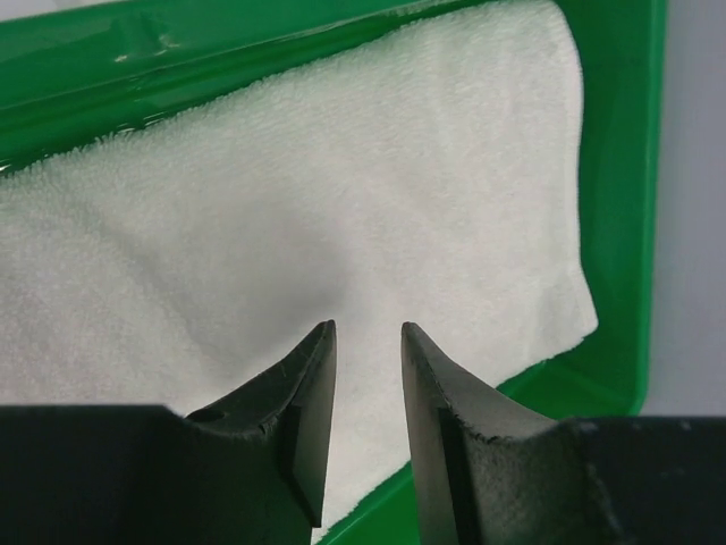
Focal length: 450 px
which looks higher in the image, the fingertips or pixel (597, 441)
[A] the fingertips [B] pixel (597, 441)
A
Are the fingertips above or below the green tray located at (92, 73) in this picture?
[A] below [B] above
A
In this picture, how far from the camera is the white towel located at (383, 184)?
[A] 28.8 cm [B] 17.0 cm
B
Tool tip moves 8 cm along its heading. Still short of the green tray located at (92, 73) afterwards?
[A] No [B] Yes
A
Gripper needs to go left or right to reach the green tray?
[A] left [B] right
A
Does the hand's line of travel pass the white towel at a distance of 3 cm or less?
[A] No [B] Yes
B
